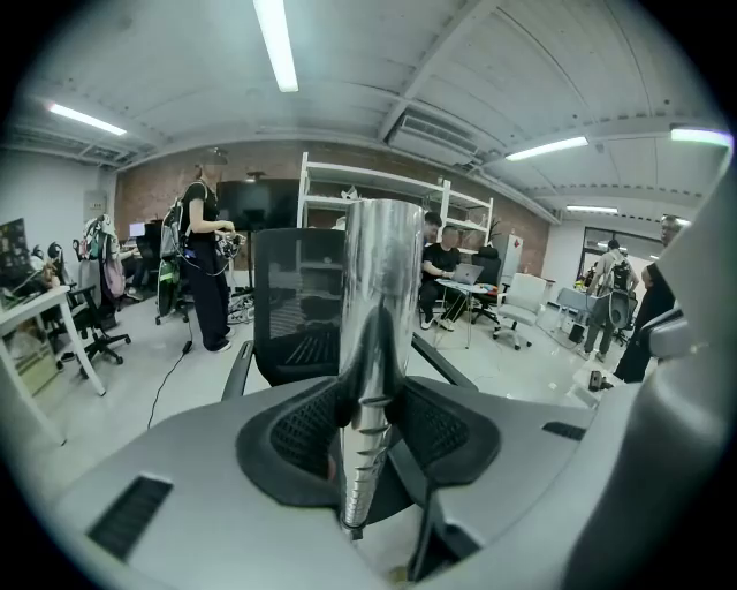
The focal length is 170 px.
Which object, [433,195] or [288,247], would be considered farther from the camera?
[433,195]

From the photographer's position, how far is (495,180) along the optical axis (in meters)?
2.752

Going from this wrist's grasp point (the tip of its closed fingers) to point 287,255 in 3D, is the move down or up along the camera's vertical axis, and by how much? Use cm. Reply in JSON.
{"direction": "up", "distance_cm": 17.2}

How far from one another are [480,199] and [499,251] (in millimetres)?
1217

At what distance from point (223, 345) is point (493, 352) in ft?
9.052

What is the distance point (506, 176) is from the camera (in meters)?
2.963

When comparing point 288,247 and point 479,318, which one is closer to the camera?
point 288,247

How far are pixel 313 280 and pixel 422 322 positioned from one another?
1919mm

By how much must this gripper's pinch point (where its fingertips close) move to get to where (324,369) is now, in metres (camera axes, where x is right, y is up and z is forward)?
(-0.158, -0.210, 0.458)

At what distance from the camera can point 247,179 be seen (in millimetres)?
1897

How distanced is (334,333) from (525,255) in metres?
5.866

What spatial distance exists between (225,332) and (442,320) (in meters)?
2.487

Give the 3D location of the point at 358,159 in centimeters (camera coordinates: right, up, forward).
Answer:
(-15.0, 225.6, 253.4)

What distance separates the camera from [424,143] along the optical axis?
7.199ft

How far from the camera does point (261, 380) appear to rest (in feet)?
3.601

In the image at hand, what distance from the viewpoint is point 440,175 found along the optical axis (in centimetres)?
288.3

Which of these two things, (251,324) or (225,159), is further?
(225,159)

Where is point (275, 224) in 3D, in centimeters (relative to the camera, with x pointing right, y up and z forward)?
(-128.0, 96.6, 219.3)

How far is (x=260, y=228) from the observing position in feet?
7.080

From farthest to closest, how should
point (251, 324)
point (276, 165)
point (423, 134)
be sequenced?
point (276, 165) > point (423, 134) > point (251, 324)

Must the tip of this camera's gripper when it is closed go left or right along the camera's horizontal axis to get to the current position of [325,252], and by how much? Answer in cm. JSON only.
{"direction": "left", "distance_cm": 14.8}

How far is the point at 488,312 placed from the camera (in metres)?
2.512

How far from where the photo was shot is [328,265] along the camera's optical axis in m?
0.567

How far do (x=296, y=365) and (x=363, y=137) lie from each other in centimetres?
335.5

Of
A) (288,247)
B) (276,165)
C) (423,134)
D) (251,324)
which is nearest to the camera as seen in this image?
(288,247)

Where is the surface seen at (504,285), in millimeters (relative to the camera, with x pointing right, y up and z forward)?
(2157, 127, 2344)

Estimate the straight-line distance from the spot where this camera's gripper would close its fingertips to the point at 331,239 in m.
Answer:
0.540
